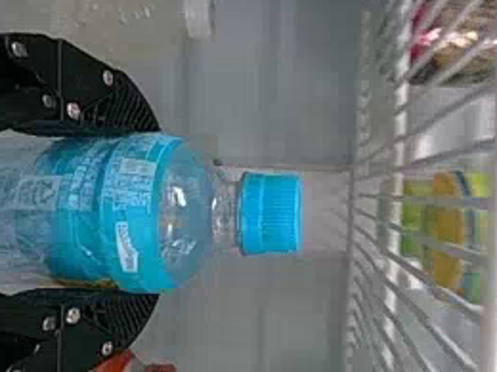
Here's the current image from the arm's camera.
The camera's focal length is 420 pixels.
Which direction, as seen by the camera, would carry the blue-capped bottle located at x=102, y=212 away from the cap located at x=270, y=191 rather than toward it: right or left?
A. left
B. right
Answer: A
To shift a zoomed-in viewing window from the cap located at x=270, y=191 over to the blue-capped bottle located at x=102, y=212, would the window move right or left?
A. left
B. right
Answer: A
